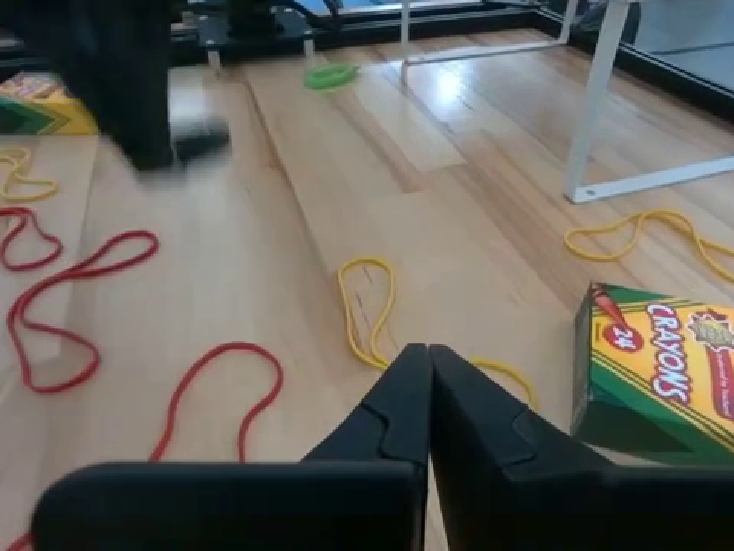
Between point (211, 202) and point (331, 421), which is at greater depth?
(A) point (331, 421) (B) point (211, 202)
B
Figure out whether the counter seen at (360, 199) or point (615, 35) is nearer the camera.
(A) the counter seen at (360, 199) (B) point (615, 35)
B
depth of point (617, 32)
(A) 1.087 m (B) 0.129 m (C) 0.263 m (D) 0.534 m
C
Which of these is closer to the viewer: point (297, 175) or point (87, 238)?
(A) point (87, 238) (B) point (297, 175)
A
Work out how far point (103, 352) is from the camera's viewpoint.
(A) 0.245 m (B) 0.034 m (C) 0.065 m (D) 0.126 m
A
